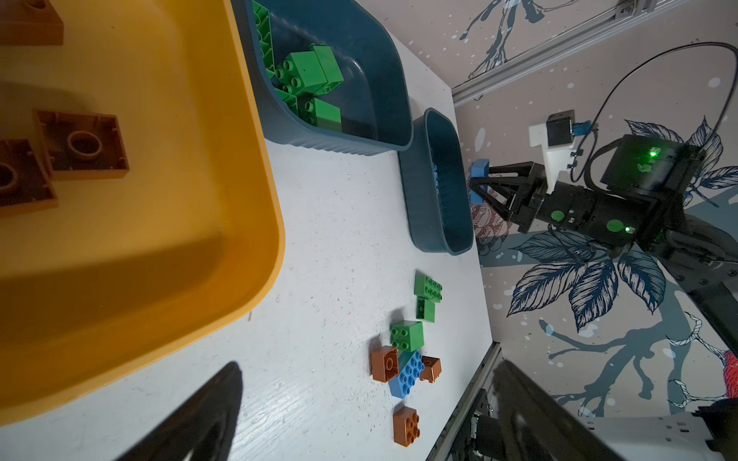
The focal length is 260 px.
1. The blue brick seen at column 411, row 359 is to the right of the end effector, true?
Yep.
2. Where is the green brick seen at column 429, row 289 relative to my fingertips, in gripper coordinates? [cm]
11.0 right / 20.4 down / 28.9 forward
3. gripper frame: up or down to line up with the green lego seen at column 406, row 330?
down
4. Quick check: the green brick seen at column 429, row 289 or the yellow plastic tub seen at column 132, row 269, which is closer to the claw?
yellow plastic tub
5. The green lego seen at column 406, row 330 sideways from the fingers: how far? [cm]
5.7 right
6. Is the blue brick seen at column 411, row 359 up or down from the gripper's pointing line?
down
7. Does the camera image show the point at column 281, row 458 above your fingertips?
Nope.
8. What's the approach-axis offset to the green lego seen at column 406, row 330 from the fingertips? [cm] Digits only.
20.2
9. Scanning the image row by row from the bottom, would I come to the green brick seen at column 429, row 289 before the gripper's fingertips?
Nope.
